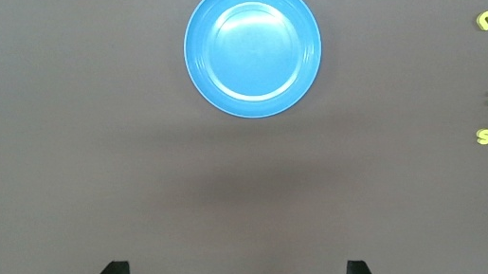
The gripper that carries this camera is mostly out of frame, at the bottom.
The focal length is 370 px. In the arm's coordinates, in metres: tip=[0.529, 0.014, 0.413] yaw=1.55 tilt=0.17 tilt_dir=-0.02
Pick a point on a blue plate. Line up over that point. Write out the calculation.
Blue plate: pixel (252, 41)
Where the gripper would land: (255, 102)
Offset right in the picture ≈ -0.003 m
Offset up in the picture ≈ 0.089 m
Picture right, in the arm's axes = (cos(yaw), sin(yaw)) = (cos(1.55), sin(1.55)) = (0.021, 1.000)
Picture up, in the arm's axes = (-sin(yaw), cos(yaw)) = (-1.000, 0.021)
Move = offset right × picture right + offset up × picture up = -0.003 × (0.021, 1.000) + 0.089 × (-1.000, 0.021) = (-0.089, -0.001) m
New position = tip + move = (0.529, 0.014) + (-0.089, -0.001) = (0.440, 0.013) m
Distance to move = √((-0.089)² + (-0.001)²) = 0.089 m
Lined up before moving (within 0.02 m)? 0.089 ≥ 0.02, so no
